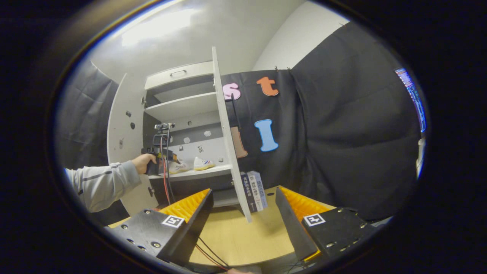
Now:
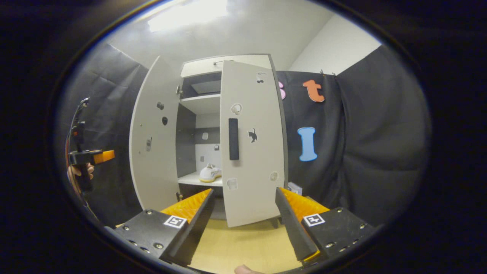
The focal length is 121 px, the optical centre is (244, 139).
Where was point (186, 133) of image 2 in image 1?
[151, 137]
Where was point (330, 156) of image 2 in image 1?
[292, 143]
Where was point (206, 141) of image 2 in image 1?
[171, 143]
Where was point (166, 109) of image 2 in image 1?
[133, 117]
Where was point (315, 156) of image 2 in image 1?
[276, 145]
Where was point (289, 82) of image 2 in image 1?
[243, 82]
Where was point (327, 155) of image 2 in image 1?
[288, 143]
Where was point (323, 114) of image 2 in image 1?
[278, 106]
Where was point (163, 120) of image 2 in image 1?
[131, 125]
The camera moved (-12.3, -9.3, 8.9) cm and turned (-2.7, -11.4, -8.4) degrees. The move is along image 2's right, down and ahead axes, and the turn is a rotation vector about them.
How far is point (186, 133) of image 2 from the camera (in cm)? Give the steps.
Same point in image 1: (151, 137)
Lens distortion: too large to triangulate
Depth by eye ≈ 70.2 cm
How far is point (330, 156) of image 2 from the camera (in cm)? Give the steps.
Same point in image 1: (292, 143)
Lens distortion: too large to triangulate
Depth by eye ≈ 88.2 cm
